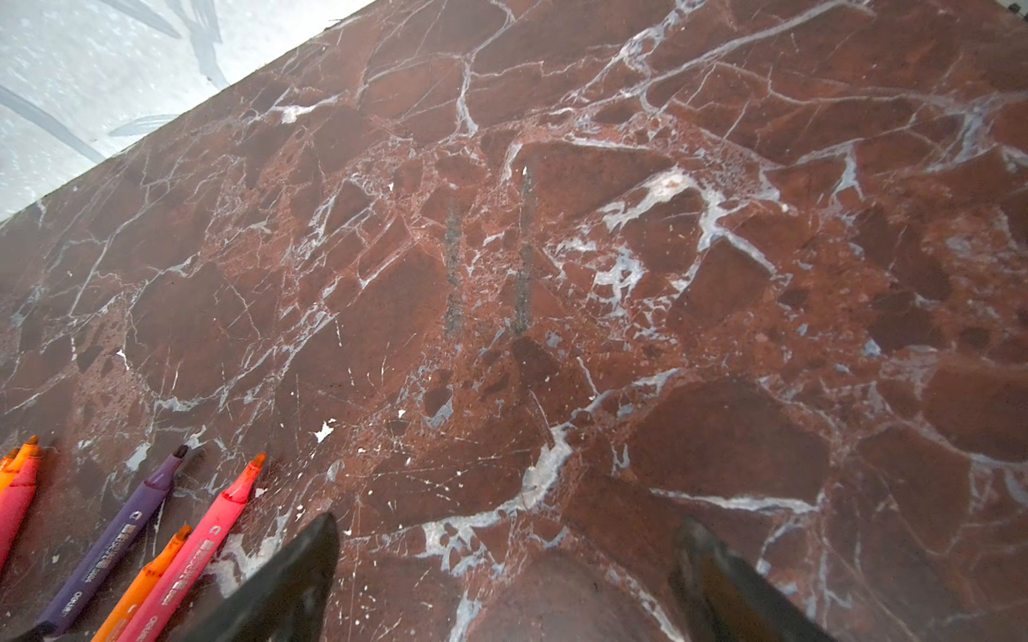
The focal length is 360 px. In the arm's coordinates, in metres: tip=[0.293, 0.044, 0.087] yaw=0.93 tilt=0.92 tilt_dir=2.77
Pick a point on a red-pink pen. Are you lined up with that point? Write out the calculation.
Red-pink pen: at (212, 529)
Going straight down, the gripper lands at: (553, 513)
Gap right in the image ≈ -0.191 m
Gap up in the image ≈ -0.009 m
Image right, in the arm's axes = (cos(yaw), sin(yaw)) = (cos(0.93), sin(0.93)) = (0.598, 0.802)
Image up, in the arm's axes = (-sin(yaw), cos(yaw)) = (-0.802, 0.598)
Move = gap right · image right + gap up · image up = -0.191 · (0.598, 0.802) + (-0.009) · (-0.802, 0.598) = (-0.107, -0.159) m
Target = tip + move = (0.293, 0.044) + (-0.107, -0.159) = (0.186, -0.115) m
Distance to move = √((-0.107)² + (-0.159)²) = 0.192 m
Lined up (within 0.02 m)? 0.192 ≥ 0.02, so no
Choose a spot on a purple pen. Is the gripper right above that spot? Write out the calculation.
Purple pen: at (130, 520)
Going straight down, the gripper lands at: (553, 513)
Gap right in the image ≈ -0.260 m
Gap up in the image ≈ -0.006 m
Image right, in the arm's axes = (cos(yaw), sin(yaw)) = (cos(0.93), sin(0.93)) = (0.598, 0.802)
Image up, in the arm's axes = (-sin(yaw), cos(yaw)) = (-0.802, 0.598)
Move = gap right · image right + gap up · image up = -0.260 · (0.598, 0.802) + (-0.006) · (-0.802, 0.598) = (-0.151, -0.212) m
Target = tip + move = (0.293, 0.044) + (-0.151, -0.212) = (0.142, -0.168) m
Distance to move = √((-0.151)² + (-0.212)²) = 0.260 m
Lined up (within 0.02 m)? 0.260 ≥ 0.02, so no
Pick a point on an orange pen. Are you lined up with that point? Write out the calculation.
Orange pen: at (144, 582)
Going straight down, the gripper lands at: (553, 513)
Gap right in the image ≈ -0.232 m
Gap up in the image ≈ -0.035 m
Image right, in the arm's axes = (cos(yaw), sin(yaw)) = (cos(0.93), sin(0.93)) = (0.598, 0.802)
Image up, in the arm's axes = (-sin(yaw), cos(yaw)) = (-0.802, 0.598)
Move = gap right · image right + gap up · image up = -0.232 · (0.598, 0.802) + (-0.035) · (-0.802, 0.598) = (-0.111, -0.207) m
Target = tip + move = (0.293, 0.044) + (-0.111, -0.207) = (0.182, -0.163) m
Distance to move = √((-0.111)² + (-0.207)²) = 0.235 m
Lined up (within 0.02 m)? 0.235 ≥ 0.02, so no
